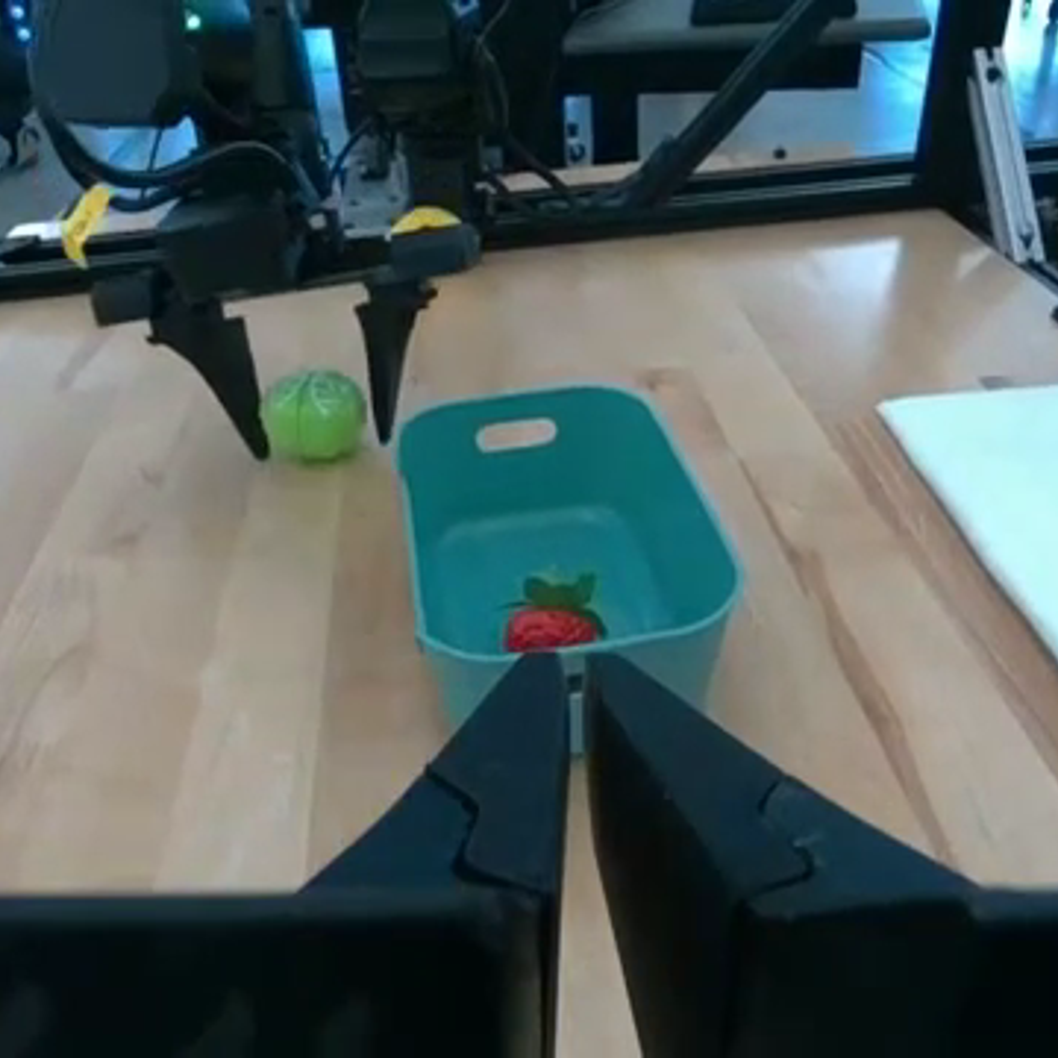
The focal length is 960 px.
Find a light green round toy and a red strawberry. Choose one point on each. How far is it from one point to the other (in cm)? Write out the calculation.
Light green round toy: pixel (312, 401), depth ≈ 44.5 cm
Red strawberry: pixel (553, 621), depth ≈ 31.6 cm
Difference in the image plane ≈ 13.9 cm
Depth difference = 44.5 − 31.6 = 12.9 cm
Total distance = √(difference in the image plane² + depth difference²) = √(13.9² + 12.9²) = 19.0 cm
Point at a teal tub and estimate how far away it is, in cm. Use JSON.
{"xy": [548, 483], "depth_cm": 40.2}
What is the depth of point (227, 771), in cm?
31.4
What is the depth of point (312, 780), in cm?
30.8
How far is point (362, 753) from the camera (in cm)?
31.6
